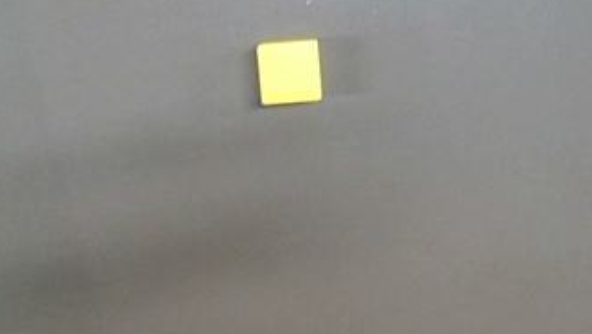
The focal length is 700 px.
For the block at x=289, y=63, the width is 2.0 in.
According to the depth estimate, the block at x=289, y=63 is 22.3 in from the camera.
